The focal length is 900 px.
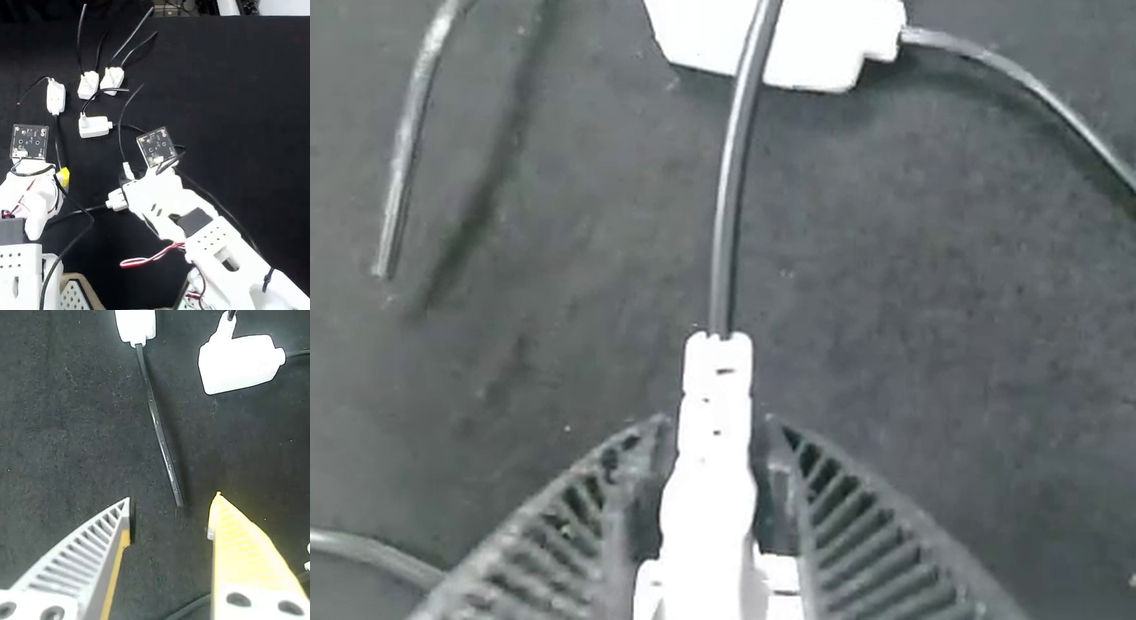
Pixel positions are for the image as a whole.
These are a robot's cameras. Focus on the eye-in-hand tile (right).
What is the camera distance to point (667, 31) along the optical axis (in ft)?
0.67

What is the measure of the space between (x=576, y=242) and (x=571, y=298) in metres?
0.01

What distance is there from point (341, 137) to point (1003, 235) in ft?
0.53

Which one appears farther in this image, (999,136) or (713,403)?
(999,136)

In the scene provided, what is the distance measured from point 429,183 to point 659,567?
13.6 centimetres

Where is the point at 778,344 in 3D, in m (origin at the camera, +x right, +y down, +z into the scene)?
(0.011, 0.007, 0.186)

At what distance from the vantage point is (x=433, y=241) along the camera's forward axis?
0.21 m

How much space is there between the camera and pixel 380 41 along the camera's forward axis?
24.0 cm

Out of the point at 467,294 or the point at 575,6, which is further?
the point at 575,6

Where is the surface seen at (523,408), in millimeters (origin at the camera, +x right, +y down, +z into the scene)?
(-42, 21, 193)

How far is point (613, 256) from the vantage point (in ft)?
0.66

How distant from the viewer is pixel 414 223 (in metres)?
0.22

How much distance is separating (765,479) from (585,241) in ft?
0.33

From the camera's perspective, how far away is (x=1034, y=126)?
191mm

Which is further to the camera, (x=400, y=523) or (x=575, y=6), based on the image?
(x=575, y=6)

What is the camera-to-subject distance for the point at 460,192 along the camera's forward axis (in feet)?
0.71

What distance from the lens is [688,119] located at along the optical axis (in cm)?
21.1

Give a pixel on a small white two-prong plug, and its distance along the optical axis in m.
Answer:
(718,563), 0.115 m
